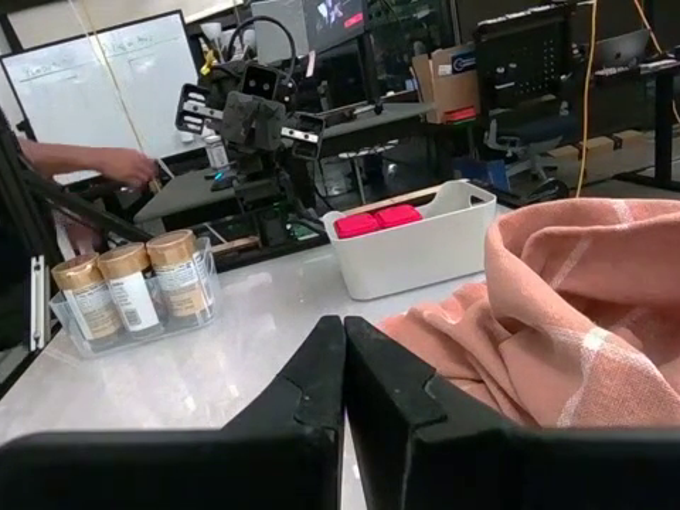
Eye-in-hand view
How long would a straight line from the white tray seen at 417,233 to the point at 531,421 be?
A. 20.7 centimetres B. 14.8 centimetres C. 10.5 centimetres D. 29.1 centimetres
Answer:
D
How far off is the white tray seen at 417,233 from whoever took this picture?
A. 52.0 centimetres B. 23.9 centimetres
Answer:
A
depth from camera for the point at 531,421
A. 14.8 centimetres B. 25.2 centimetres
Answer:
B
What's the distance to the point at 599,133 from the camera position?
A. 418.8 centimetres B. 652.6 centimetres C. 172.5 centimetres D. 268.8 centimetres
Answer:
A
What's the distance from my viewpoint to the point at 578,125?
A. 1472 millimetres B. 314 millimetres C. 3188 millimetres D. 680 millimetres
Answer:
C
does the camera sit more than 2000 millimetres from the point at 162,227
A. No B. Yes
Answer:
A
